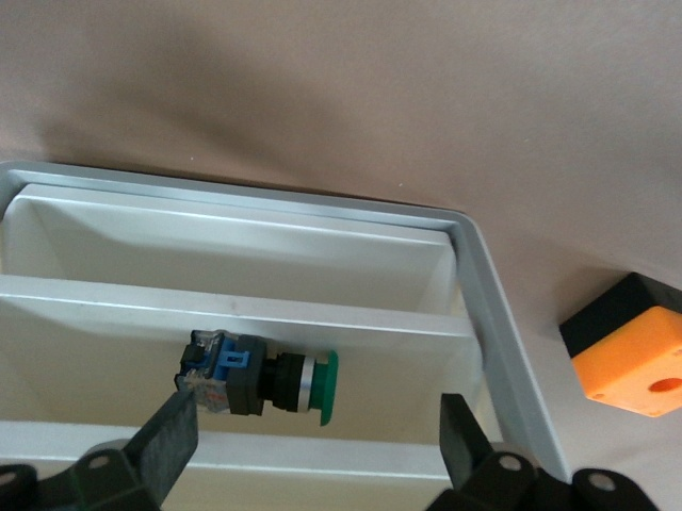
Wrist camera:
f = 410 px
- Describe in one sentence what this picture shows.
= A robot gripper's two black fingers are over a white divided tray holding a green-capped push button, with an orange and black block on the surface beside it.
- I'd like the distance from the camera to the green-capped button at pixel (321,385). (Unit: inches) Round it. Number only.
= 8
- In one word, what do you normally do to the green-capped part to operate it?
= Press
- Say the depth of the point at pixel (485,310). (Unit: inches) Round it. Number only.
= 8
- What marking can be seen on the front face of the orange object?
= It has a dark round hole in it.
